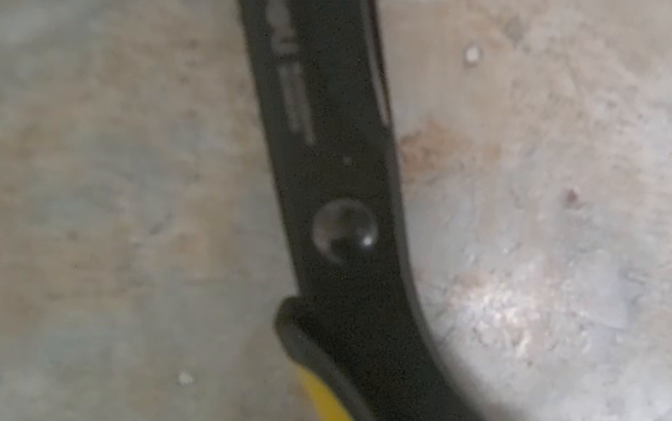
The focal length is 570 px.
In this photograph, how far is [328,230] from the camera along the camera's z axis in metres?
0.07

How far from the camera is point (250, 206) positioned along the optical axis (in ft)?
0.22

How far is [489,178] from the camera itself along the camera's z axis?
0.07 metres

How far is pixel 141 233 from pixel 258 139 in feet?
0.05

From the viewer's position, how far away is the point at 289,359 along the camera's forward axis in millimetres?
74

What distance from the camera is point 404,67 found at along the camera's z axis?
0.211ft

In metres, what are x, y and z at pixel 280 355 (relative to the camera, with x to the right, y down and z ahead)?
(-0.006, 0.017, 0.074)

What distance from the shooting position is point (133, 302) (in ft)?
0.23

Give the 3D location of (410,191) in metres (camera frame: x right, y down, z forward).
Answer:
(0.009, -0.002, 0.068)

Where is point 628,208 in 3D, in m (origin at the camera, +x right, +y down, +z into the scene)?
(0.039, 0.000, 0.071)

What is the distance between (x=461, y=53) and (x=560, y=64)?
12 mm

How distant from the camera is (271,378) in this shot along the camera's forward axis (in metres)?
0.07

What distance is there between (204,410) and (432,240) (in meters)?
0.04

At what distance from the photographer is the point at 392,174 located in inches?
2.60

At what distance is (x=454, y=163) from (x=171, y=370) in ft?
0.14

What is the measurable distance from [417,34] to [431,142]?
0.01m

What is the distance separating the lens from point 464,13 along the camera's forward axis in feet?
0.21
